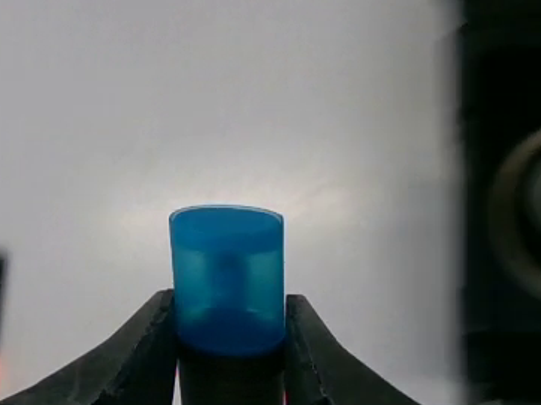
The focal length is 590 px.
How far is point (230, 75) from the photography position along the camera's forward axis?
348mm

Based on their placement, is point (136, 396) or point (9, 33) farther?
point (9, 33)

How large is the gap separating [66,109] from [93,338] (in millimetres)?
150

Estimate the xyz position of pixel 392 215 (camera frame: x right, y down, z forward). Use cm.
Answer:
(6.7, 0.8, 32.4)

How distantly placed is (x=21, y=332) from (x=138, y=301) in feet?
0.309

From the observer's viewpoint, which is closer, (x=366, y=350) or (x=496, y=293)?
(x=496, y=293)

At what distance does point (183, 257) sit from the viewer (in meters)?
0.128

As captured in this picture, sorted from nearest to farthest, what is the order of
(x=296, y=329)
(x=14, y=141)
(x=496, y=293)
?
(x=296, y=329) < (x=496, y=293) < (x=14, y=141)

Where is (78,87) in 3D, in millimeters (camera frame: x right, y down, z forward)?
(-123, -74, 376)

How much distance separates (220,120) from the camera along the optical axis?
1.148 ft

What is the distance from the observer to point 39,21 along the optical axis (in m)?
0.383

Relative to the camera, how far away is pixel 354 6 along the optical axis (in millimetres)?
327

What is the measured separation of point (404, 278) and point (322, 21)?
15.0 centimetres

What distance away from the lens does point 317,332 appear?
0.367 ft

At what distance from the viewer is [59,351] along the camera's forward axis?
1.263 ft

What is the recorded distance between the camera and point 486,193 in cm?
30.5

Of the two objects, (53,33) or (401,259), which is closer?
(401,259)

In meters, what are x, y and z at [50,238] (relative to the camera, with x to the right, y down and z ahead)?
(-0.147, 0.024, 0.385)

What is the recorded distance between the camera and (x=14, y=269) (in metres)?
0.393

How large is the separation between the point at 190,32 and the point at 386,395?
0.307 meters

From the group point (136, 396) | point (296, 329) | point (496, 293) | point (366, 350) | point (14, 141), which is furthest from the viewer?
point (14, 141)

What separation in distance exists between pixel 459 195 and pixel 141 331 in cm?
23.6

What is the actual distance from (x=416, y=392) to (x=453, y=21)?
200 millimetres
